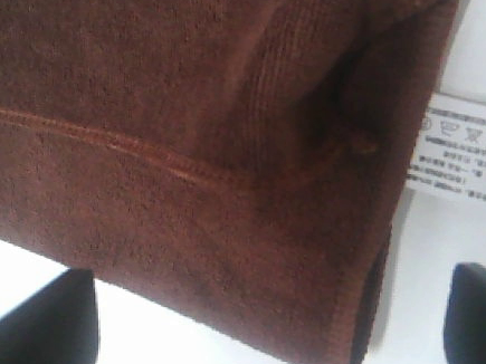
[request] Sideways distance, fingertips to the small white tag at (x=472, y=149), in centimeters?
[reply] My estimate is 5.2 cm right.
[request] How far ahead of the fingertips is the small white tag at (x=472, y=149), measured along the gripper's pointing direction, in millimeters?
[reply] About 31 mm.
